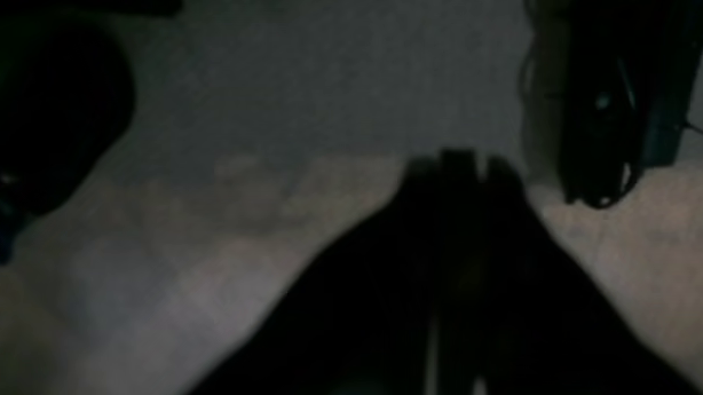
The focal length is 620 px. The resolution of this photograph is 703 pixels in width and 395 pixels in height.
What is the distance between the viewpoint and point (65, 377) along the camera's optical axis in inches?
44.32

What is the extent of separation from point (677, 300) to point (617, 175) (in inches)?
12.73

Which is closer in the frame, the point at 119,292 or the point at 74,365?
the point at 119,292

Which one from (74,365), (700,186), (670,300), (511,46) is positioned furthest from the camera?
(74,365)

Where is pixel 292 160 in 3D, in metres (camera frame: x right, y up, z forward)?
(-0.068, 0.043, 0.781)

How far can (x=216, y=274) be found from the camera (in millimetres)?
921

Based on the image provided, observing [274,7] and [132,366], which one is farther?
[132,366]

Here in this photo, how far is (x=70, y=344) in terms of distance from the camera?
3.512 ft

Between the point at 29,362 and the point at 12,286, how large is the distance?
0.616ft

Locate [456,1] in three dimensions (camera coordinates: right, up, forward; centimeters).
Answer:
(10.7, 19.5, 62.6)

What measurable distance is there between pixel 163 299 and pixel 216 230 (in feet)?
0.581

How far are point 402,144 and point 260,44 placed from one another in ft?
0.626

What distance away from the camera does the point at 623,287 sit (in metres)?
0.849

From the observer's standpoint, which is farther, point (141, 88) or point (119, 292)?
point (119, 292)

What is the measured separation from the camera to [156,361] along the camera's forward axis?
106.3cm

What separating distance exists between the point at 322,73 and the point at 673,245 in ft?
1.696

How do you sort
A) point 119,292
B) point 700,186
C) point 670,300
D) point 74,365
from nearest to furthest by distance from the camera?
point 700,186 < point 670,300 < point 119,292 < point 74,365

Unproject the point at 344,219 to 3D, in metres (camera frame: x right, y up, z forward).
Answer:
(-0.006, -0.030, 0.825)

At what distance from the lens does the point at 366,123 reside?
732mm

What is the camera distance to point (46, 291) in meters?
0.999

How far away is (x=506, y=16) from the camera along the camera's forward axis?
2.054ft

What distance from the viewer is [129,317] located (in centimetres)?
100.8

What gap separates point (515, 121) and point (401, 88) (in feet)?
0.444
